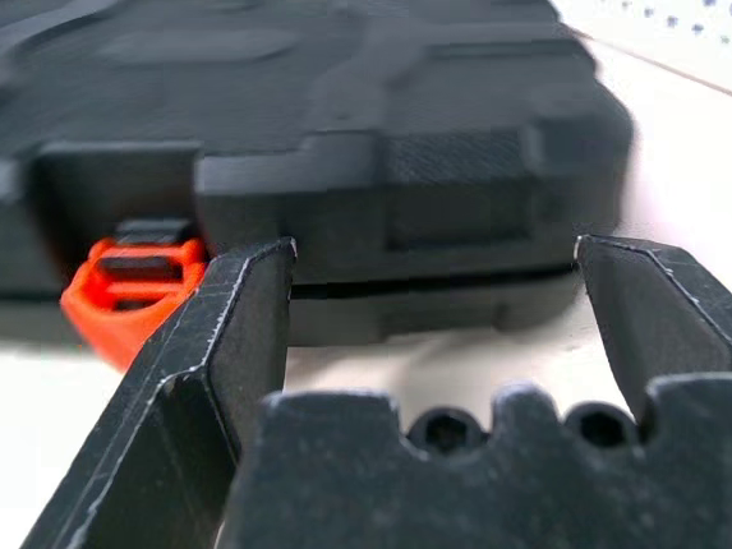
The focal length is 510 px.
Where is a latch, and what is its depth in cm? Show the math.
Location: (129, 286)
Edge pixels: (84, 337), (166, 242)
Size in pixels = sqrt((166 - 84)^2 + (337 - 242)^2) = 125 px
True size: about 2.8 cm
Distance from the camera = focal length * true size / size in pixels = 510 * 2.8 / 125 = 11.4 cm
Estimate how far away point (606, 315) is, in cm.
9.3
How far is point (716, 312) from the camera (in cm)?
6.4
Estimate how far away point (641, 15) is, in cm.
26.0
